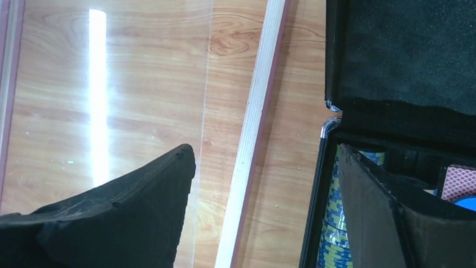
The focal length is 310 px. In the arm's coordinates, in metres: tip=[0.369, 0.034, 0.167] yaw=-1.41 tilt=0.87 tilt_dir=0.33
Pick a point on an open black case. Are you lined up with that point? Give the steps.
Open black case: at (440, 30)
Going straight down, the gripper lands at: (301, 129)
Offset right in the image ~ 0.086 m
Offset up in the image ~ 0.060 m
Image right, in the arm's axes = (cos(yaw), sin(yaw)) = (cos(-1.41), sin(-1.41)) = (0.160, -0.987)
Image up, in the arm's axes = (-sin(yaw), cos(yaw)) = (0.987, 0.160)
Move = offset right * image right + offset up * image up = 0.086 * (0.160, -0.987) + 0.060 * (0.987, 0.160) = (0.073, -0.075) m
New position = tip + move = (0.369, 0.034) + (0.073, -0.075) = (0.442, -0.041) m
Distance to move = sqrt(0.073**2 + (-0.075)**2) = 0.105 m
Lined up (within 0.02 m)? 0.105 >= 0.02, so no
